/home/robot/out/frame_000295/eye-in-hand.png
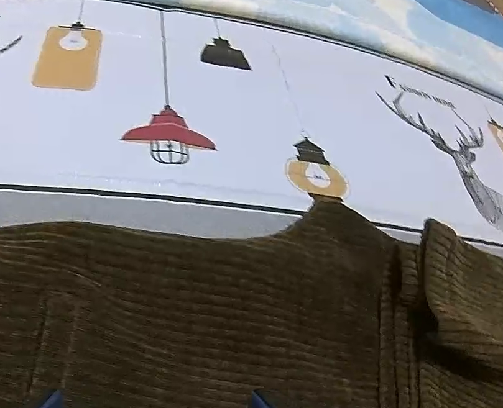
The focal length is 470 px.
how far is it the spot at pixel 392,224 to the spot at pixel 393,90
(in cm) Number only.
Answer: 24.3
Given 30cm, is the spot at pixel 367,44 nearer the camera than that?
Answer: nope
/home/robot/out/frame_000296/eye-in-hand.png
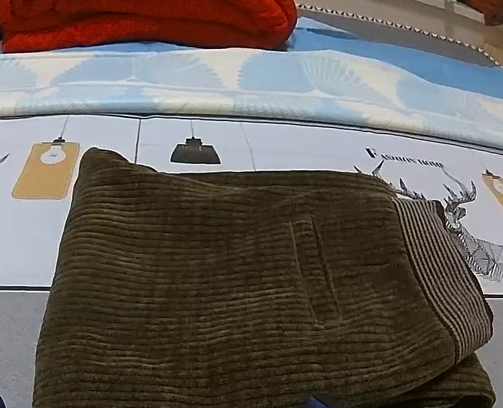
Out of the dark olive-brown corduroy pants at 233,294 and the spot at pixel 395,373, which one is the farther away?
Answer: dark olive-brown corduroy pants at 233,294
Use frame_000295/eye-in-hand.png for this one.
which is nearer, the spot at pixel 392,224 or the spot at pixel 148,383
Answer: spot at pixel 148,383
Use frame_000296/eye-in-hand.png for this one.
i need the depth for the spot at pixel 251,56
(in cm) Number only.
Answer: 80.2
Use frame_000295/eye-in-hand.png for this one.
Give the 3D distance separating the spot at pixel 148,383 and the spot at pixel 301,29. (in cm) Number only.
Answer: 52.3
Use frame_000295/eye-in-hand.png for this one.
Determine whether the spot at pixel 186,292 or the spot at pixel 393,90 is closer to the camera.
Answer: spot at pixel 186,292
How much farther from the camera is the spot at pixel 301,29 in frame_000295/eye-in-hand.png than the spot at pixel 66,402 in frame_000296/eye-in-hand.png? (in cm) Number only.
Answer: 38.3
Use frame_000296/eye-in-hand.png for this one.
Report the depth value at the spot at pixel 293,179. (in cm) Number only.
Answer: 39.7
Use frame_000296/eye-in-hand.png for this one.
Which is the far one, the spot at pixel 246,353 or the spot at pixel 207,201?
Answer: spot at pixel 207,201
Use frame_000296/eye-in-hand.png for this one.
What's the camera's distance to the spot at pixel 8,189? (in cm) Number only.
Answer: 43.1
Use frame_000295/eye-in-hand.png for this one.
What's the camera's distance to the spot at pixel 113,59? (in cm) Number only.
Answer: 43.2
